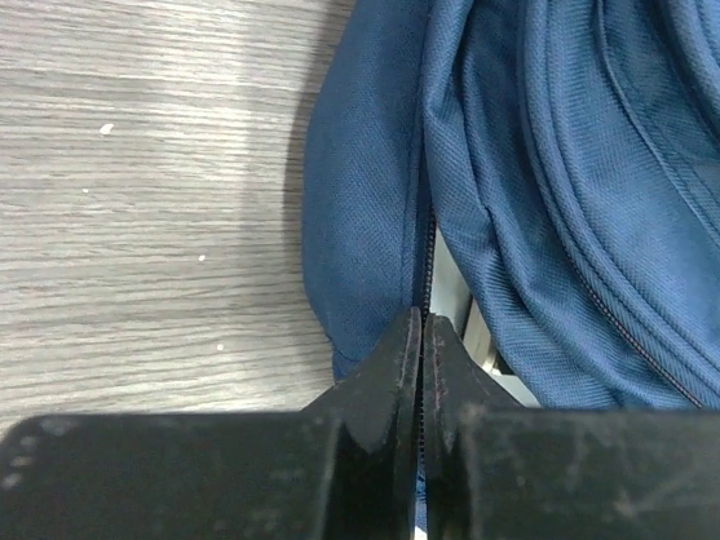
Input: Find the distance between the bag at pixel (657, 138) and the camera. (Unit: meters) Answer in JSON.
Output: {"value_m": 0.127}
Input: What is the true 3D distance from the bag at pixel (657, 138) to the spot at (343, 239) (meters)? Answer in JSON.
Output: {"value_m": 0.084}
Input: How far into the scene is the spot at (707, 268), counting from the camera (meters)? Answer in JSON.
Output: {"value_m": 0.137}
